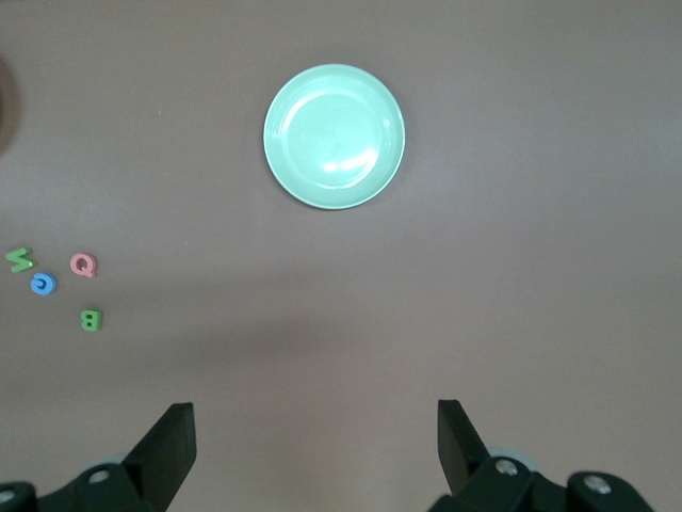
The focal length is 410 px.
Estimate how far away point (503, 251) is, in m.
0.62
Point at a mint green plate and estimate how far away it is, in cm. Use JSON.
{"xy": [335, 127], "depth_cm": 59.0}
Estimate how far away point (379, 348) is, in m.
0.63
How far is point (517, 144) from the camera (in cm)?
60.1
